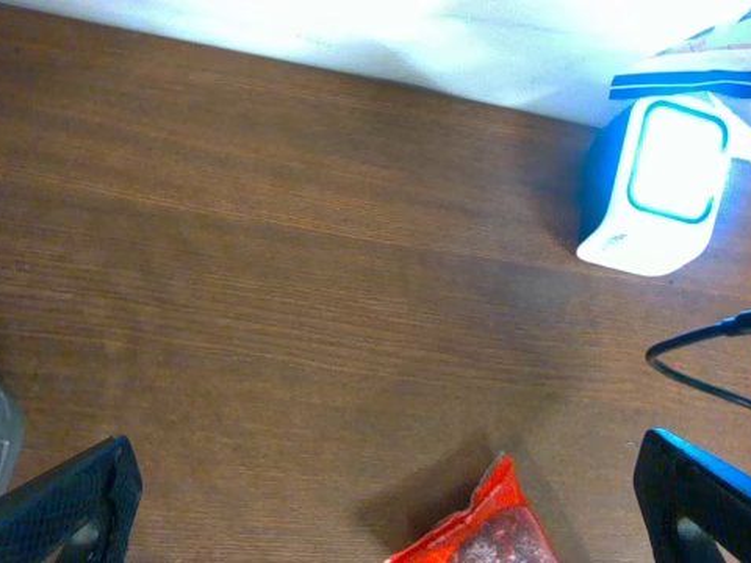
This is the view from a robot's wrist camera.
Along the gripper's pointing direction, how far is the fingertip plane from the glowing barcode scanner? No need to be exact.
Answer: Roughly 319 mm ahead of the tips.
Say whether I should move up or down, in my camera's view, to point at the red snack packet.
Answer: Down in the wrist-cam view.
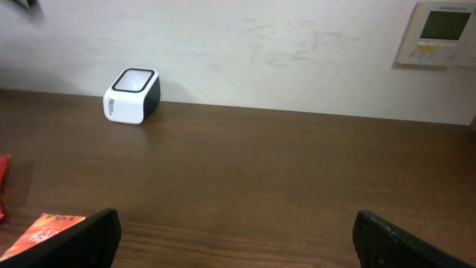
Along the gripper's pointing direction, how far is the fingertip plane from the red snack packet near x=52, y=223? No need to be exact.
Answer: Roughly 120 mm ahead of the tips.
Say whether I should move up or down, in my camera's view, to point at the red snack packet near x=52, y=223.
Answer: Down in the wrist-cam view.
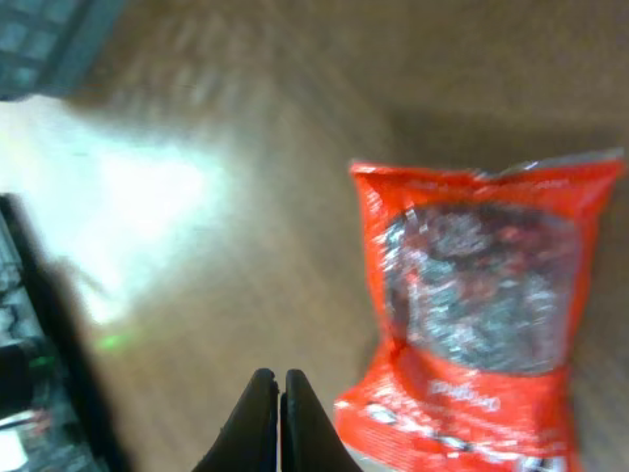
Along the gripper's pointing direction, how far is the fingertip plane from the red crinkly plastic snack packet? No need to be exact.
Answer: Roughly 96 mm ahead of the tips.
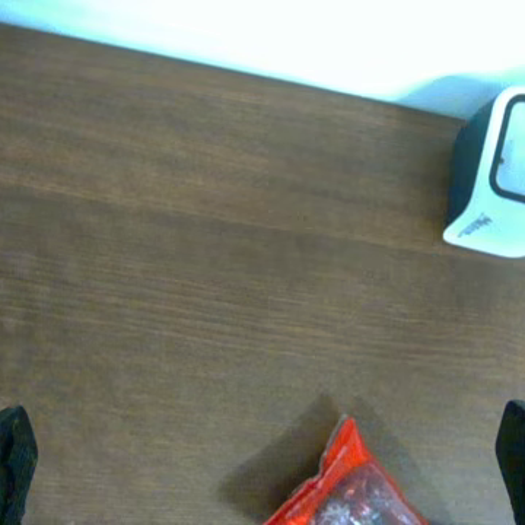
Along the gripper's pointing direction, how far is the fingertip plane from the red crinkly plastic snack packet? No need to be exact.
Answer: Roughly 153 mm ahead of the tips.
